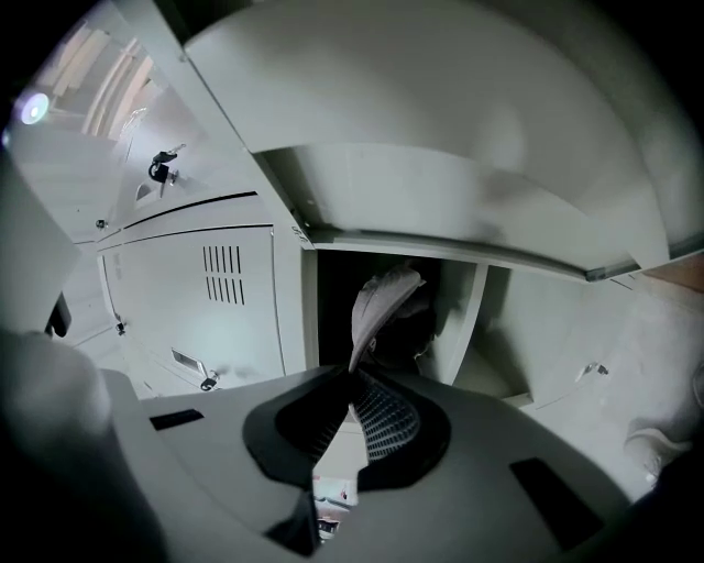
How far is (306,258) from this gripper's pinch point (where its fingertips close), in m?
0.10

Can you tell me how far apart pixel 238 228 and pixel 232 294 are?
7.3 centimetres

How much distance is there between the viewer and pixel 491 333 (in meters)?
0.35

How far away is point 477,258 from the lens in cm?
13.3

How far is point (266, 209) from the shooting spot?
138 mm

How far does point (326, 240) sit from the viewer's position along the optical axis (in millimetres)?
135

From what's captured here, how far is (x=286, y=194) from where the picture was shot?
0.287ft

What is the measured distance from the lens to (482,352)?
0.34 m

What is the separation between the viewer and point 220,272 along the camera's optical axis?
0.16 m

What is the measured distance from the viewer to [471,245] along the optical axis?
0.443 ft

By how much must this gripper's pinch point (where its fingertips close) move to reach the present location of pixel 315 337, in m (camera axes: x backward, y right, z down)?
(-0.082, -0.039, 0.011)

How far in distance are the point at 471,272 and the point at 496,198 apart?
0.14 m

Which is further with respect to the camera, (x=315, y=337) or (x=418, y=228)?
(x=315, y=337)

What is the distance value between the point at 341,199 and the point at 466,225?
10.0 cm

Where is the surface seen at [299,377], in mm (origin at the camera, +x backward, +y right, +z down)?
(-85, -31, 54)

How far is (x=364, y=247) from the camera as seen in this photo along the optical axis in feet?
0.44

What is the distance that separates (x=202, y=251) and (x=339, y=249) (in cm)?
16.5

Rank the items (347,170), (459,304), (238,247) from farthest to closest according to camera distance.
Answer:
(459,304) → (238,247) → (347,170)

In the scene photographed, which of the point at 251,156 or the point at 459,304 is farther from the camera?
the point at 459,304

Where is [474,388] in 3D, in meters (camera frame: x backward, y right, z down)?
(-0.243, 0.230, 0.203)

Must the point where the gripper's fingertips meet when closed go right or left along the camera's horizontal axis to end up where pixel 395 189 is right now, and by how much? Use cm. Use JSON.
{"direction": "right", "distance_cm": 3.1}

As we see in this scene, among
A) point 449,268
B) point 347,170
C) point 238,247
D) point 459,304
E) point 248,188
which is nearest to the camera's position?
point 347,170

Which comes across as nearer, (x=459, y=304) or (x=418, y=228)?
(x=418, y=228)

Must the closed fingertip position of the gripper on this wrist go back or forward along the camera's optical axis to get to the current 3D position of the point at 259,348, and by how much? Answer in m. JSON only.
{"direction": "forward", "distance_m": 0.071}

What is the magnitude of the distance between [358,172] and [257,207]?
0.12 metres

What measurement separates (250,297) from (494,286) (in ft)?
1.64

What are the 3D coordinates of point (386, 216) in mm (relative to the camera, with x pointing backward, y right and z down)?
(-117, 24, -49)
